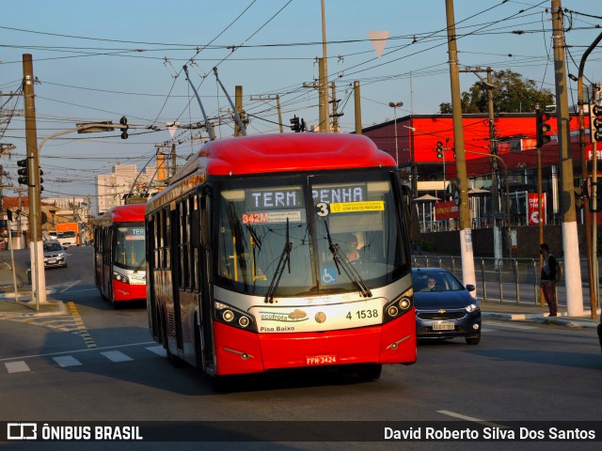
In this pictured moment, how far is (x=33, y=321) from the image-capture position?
35531 mm

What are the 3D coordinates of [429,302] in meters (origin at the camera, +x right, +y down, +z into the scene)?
(2.45, 1.46, 21.36)

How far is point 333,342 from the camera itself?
13.1 m

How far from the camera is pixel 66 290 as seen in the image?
53.4 metres

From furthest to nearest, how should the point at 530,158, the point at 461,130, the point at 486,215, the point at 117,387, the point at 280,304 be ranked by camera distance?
the point at 530,158 > the point at 486,215 > the point at 461,130 > the point at 117,387 > the point at 280,304

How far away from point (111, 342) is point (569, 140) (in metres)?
12.7

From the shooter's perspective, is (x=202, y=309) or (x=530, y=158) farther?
(x=530, y=158)

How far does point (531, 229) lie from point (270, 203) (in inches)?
2066

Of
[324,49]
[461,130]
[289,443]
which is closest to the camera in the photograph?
[289,443]

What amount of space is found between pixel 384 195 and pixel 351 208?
0.45 metres

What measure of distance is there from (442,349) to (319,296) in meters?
7.70

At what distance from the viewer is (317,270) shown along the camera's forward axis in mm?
13242

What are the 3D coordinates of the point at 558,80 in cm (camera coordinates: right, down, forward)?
(652, -368, 2834)

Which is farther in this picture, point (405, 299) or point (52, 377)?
point (52, 377)

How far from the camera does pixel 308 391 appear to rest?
46.7 ft

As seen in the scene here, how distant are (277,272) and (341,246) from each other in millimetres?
837

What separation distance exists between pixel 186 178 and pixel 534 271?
22.9 metres

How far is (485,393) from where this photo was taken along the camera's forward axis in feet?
42.7

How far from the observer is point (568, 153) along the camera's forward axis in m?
28.3

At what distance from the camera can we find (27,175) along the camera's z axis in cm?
4072

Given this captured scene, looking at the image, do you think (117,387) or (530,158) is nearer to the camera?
(117,387)

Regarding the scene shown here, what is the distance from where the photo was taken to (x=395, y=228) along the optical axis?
534 inches

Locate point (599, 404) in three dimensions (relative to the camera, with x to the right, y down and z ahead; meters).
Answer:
(3.11, 1.86, 11.64)
